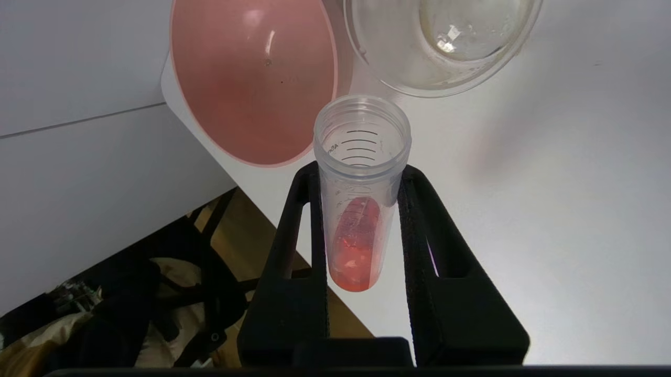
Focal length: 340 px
Camera-wise, the surface at x=266, y=333 or the red tube @ x=359, y=209, which is closer?
The surface at x=266, y=333 is closer.

I'd like the distance from the camera to the surface at x=537, y=33. (in mm)
The camera is 211 mm from the surface at x=537, y=33.

what depth is the surface at x=136, y=37 at
(in mm)
The camera is 323 mm from the surface at x=136, y=37.

is the camera less than 110 mm away from the surface at x=442, y=336
Answer yes or no.
yes

Can you tell me whether the surface at x=527, y=296 or the surface at x=104, y=344 is closer to the camera?
That's the surface at x=527, y=296.

The red tube @ x=359, y=209 and the surface at x=537, y=33: distance, in mm?
roughly 183 mm

